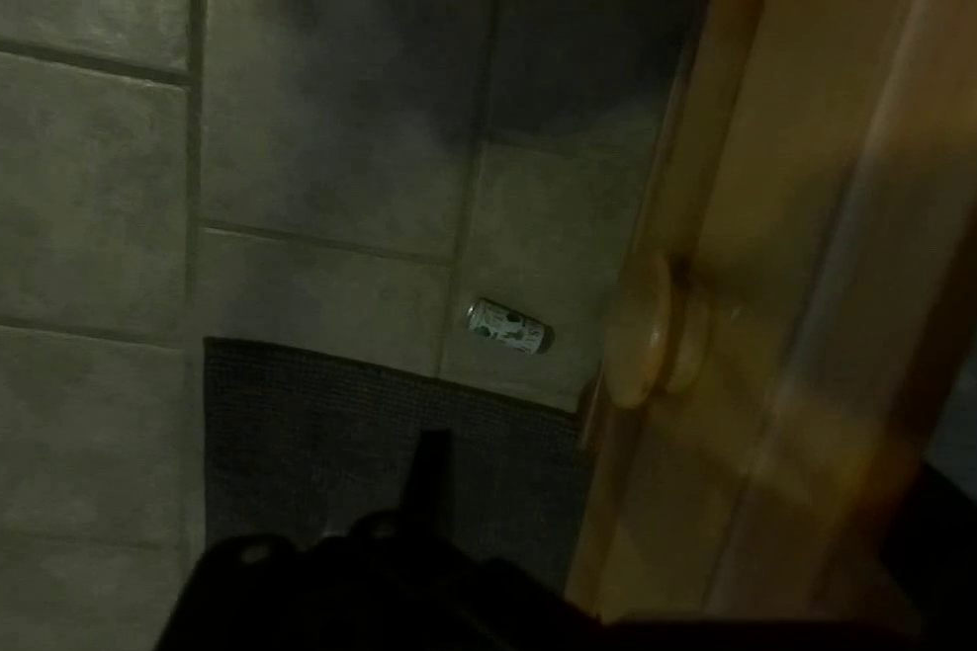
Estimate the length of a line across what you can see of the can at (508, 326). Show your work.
True size ≈ 12.1 cm
Endpoints: (466, 310), (550, 343)
Size in the image = √((550 - 466)² + (343 - 310)²) = 90 px
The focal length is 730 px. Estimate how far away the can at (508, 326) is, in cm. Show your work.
Distance from the camera = focal length · true size / size in the image = 730 · 12.1 / 90 = 98.1 cm
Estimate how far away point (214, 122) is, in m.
0.815
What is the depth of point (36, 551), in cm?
101.9
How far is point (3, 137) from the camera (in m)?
0.800
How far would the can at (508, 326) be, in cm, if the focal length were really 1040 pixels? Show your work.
Distance from the camera = focal length · true size / size in the image = 1040 · 12.1 / 90 = 139.8 cm
